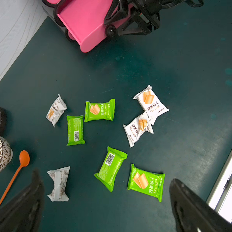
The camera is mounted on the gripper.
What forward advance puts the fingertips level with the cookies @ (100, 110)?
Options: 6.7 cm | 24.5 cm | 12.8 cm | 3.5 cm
24.5 cm

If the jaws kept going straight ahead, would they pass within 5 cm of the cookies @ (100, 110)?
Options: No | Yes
No

